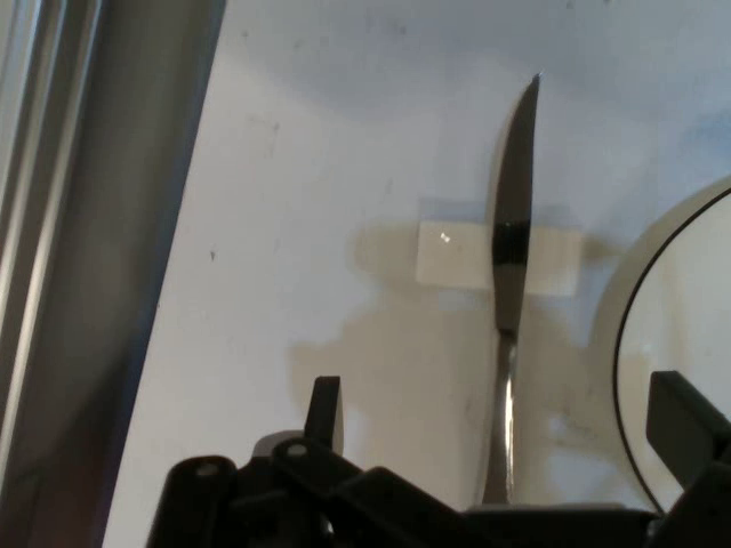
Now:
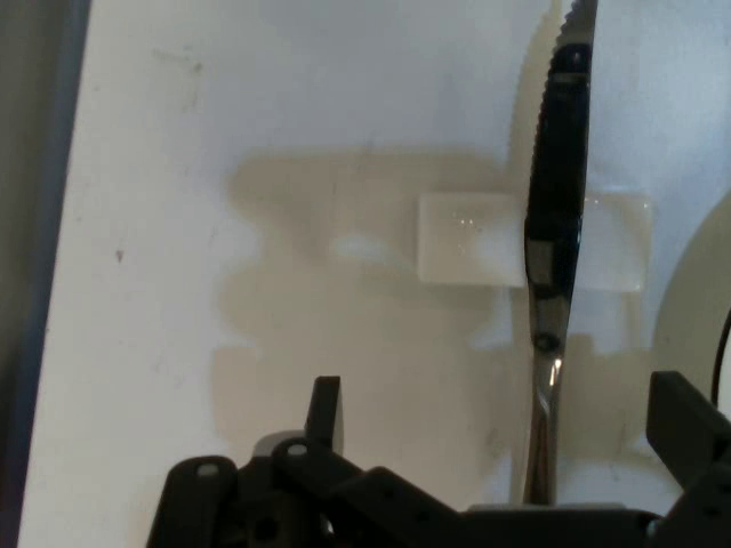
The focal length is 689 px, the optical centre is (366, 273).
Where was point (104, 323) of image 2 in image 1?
[197, 305]
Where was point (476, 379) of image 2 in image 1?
[457, 362]
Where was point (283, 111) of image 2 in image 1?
[331, 159]
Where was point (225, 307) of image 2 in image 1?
[281, 298]
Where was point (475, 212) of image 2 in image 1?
[458, 235]
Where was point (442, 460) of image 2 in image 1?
[429, 424]
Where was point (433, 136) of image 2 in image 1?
[434, 180]
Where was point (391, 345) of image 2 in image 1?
[396, 332]
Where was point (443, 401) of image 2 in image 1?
[432, 378]
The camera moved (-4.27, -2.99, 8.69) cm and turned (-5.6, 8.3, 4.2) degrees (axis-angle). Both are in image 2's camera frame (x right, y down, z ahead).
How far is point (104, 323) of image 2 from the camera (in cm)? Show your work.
In image 1: (197, 305)
Lens distortion: small
With the camera's turn undone = (197, 305) rotated by (5.6, -8.3, -4.2) degrees = (87, 254)
Shift in y = 254 - 323 = -69 px
Pixels from centre = 254 - 273 = -19 px
Depth = (focal length · move down - pixels from centre · move ahead) / shift = (689 · (-2.99) - (-19) · 8.69) / (-69) = (-2060.11 - (-165.11)) / (-69) = -1895 / (-69) = 27.5 cm
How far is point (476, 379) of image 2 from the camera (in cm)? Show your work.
In image 1: (457, 362)
Lens distortion: small
With the camera's turn undone = (457, 362) rotated by (5.6, -8.3, -4.2) degrees = (360, 290)
Shift in x = 360 - 476 = -116 px
Pixels from centre = 360 - 366 = -6 px
Depth = (focal length · move right - pixels from centre · move ahead) / shift = (689 · (-4.27) - (-6) · 8.69) / (-116) = (-2942.03 - (-52.14)) / (-116) = -2889.89 / (-116) = 24.9 cm
